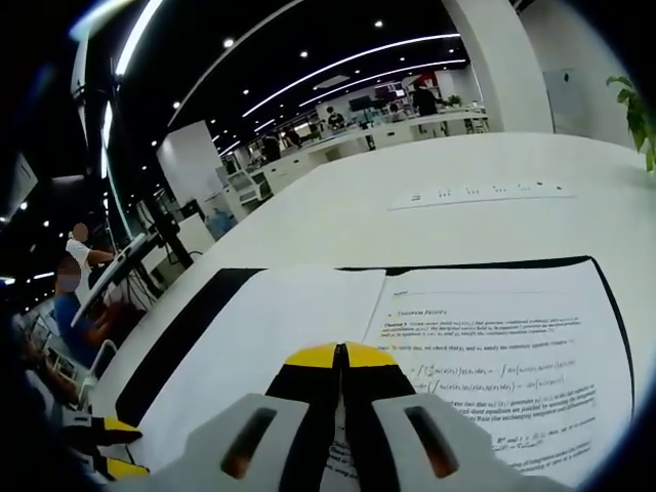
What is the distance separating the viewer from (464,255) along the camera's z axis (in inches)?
6.40

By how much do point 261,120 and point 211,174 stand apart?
2.349m

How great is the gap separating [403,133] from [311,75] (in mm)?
3731

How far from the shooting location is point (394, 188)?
0.358 metres

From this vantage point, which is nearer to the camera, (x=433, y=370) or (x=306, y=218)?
(x=433, y=370)

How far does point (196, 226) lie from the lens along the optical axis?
65.93 inches

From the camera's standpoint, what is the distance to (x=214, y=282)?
30.1 cm

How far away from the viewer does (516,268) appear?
12.5 cm

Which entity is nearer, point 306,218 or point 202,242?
point 306,218

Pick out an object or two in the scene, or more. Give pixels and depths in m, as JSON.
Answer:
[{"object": "printed page", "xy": [492, 349], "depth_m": 0.083}, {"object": "blank page", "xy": [267, 318], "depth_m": 0.184}, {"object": "paper", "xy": [326, 311], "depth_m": 0.162}]

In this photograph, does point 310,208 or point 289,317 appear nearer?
point 289,317

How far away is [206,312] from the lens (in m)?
0.238

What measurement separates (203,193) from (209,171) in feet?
1.662

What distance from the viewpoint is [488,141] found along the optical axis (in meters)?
0.466

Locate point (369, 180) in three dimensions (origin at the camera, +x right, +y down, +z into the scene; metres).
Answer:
(0.071, -0.151, 0.444)

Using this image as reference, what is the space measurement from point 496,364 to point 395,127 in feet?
7.076

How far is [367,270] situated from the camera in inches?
7.81

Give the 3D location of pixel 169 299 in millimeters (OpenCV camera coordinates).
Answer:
(-325, 95, 324)
